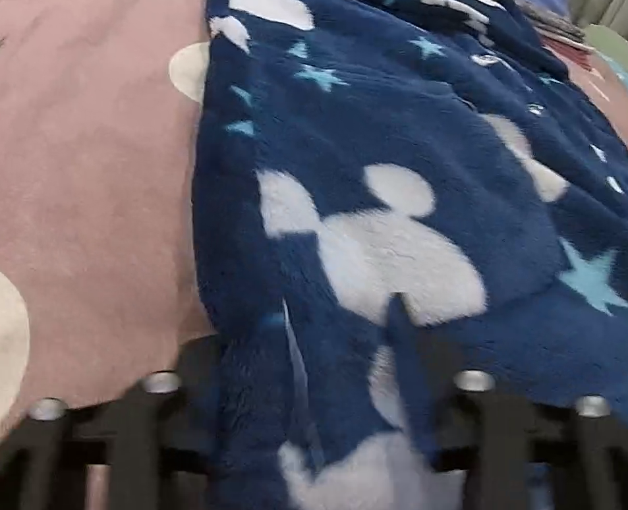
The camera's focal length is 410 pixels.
| point x=270, y=306 camera depth | 109mm. |
| depth of point x=258, y=124 | 150mm. |
| direct distance point x=258, y=124–point x=55, y=206 | 86mm. |
| point x=545, y=346 compared to point x=0, y=33, nearer | Point x=545, y=346. |
| dist point x=270, y=306 to point x=545, y=346 | 100mm. |
| depth difference (point x=175, y=161 farther than point x=55, y=206) | 27mm. |
